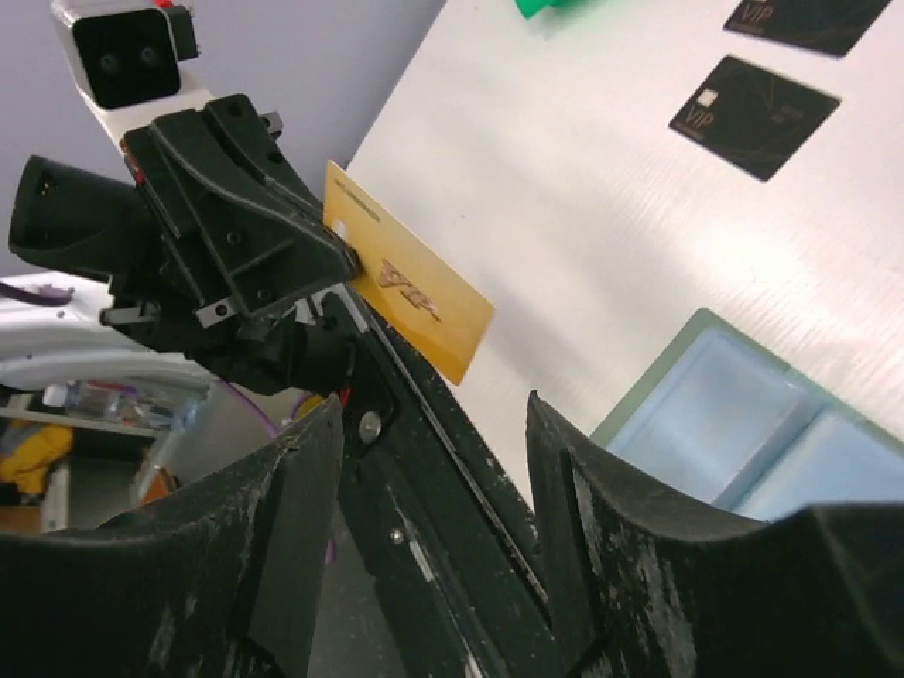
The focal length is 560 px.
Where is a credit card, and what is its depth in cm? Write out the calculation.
Position in the image: (827, 27)
Edges: (726, 28), (867, 28)
Size in pixels = 867 - 726 = 141 px
Physical size ≈ 8.0 cm
Depth = focal length × physical size / size in pixels = 560 × 8.0 / 141 = 31.8 cm
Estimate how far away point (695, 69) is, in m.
0.360
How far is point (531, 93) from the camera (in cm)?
46.9
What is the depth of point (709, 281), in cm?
31.7
